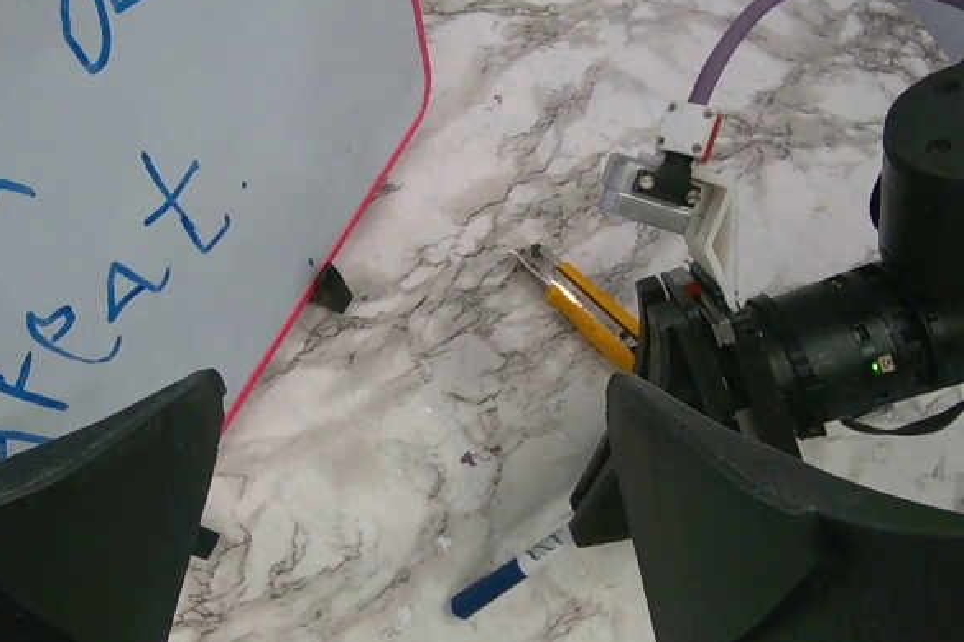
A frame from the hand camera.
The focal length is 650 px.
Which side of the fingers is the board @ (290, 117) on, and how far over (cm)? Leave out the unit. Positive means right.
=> -6.0
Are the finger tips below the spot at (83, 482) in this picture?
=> no
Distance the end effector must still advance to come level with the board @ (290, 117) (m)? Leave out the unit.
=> 0.161
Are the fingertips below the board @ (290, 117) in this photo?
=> yes
